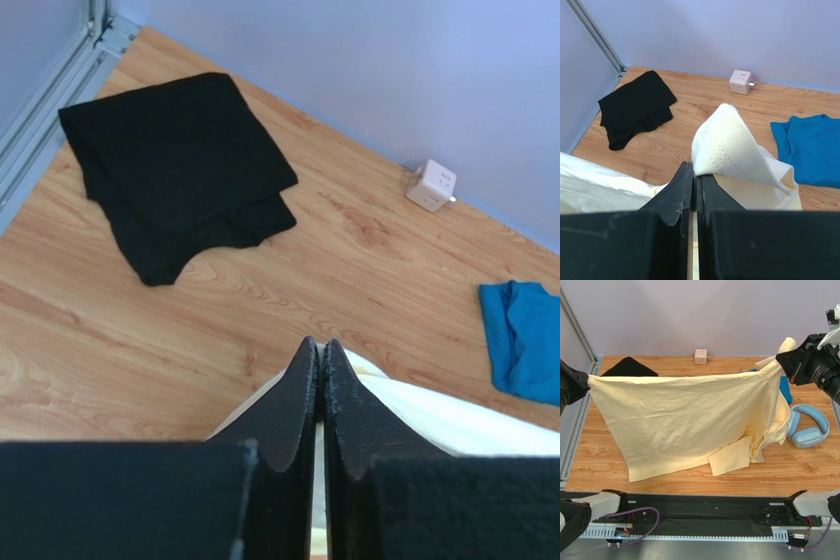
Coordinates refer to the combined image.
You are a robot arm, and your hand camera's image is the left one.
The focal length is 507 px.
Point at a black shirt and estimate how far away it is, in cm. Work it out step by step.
Pixel: (177, 163)
Edges: (146, 87), (219, 246)
Size in pixels = √((219 - 146)² + (246 - 87)²) = 175 px
Real size ≈ 24.6 cm
Distance from the camera = focal length × real size / size in pixels = 507 × 24.6 / 175 = 71.3 cm
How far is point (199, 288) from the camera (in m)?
0.650
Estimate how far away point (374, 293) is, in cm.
75.9
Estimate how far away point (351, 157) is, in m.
0.829
